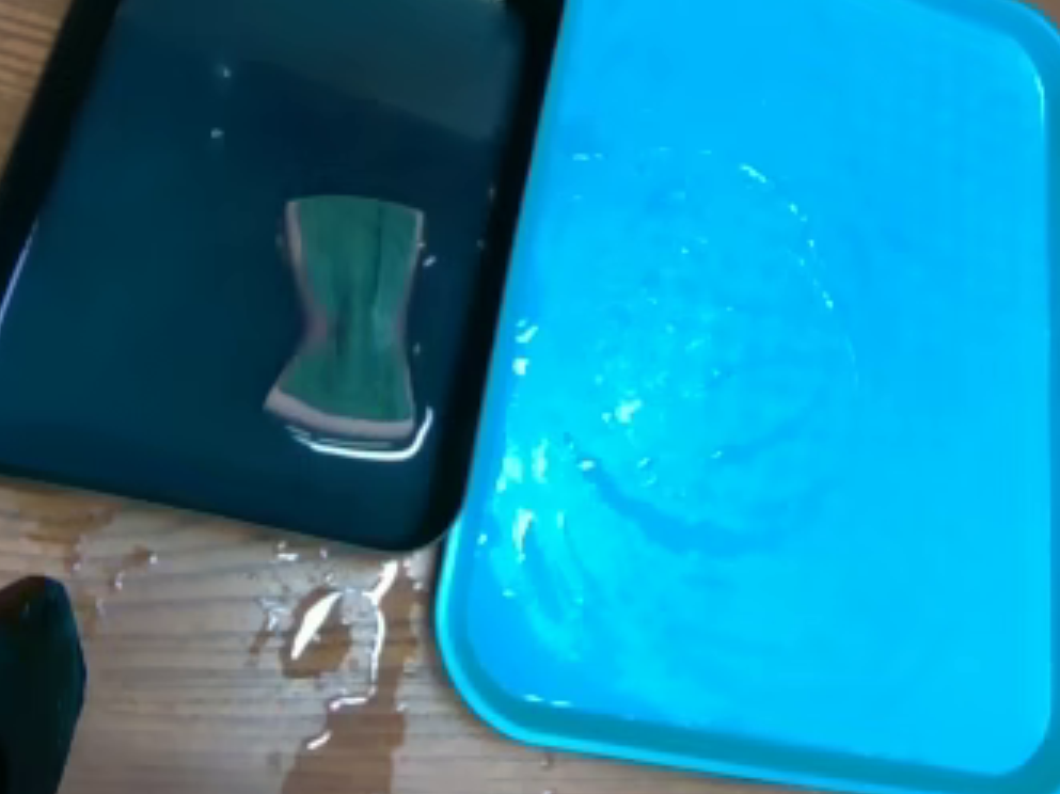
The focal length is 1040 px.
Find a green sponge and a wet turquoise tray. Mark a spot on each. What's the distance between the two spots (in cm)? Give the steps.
Green sponge: at (344, 382), depth: about 39.0 cm
Wet turquoise tray: at (770, 571), depth: about 44.2 cm
Gap in the image plane: about 19.0 cm
Depth gap = 44.2 - 39.0 = 5.2 cm
Total distance = sqrt(gap in the image plane^2 + depth gap^2) = sqrt(19.0^2 + 5.2^2) = 19.7 cm
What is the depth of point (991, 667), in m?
0.46
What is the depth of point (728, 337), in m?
0.47
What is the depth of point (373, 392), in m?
0.39
